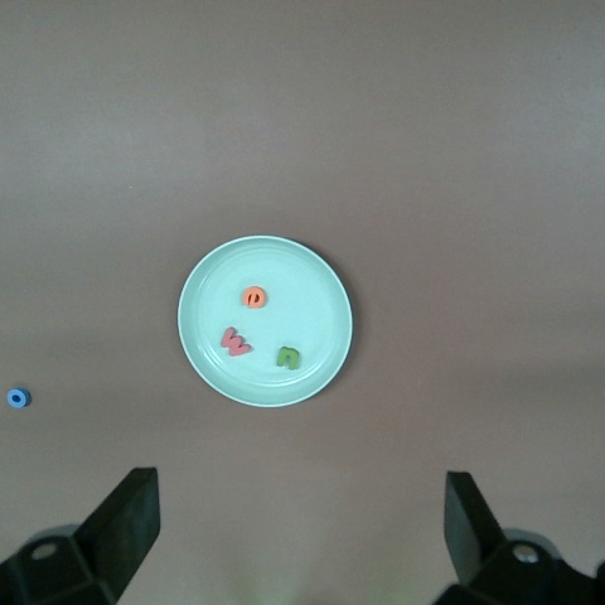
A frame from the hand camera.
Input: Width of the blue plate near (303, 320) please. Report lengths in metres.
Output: Around 0.197 metres
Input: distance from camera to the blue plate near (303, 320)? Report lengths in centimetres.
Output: Around 56.2 centimetres
